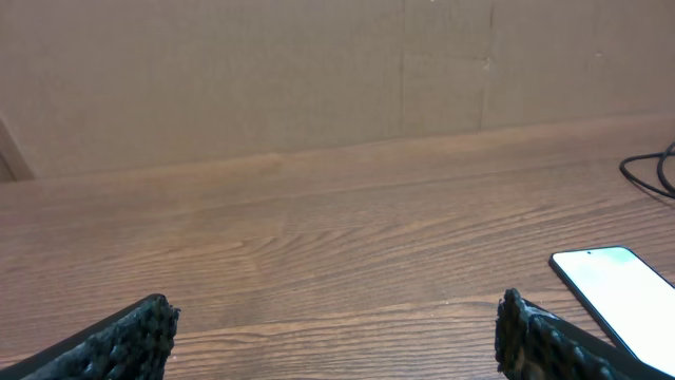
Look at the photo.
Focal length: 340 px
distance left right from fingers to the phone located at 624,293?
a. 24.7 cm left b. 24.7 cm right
b. 24.7 cm right
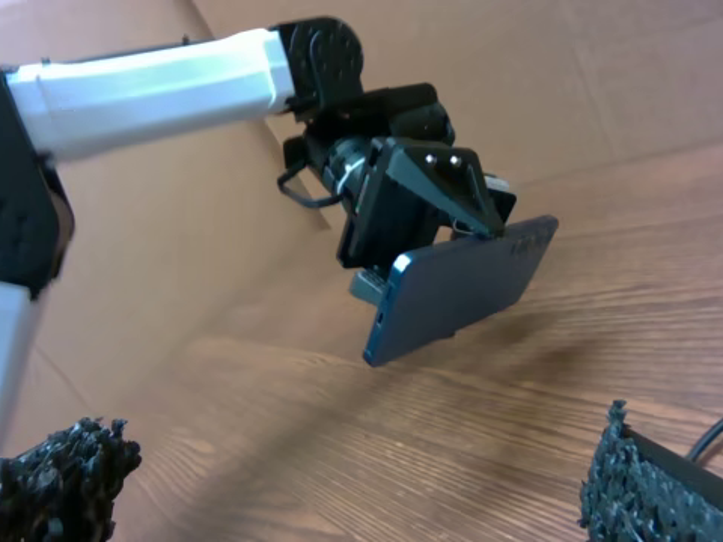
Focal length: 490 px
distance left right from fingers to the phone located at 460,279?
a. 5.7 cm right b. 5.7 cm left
a. 5.7 cm right
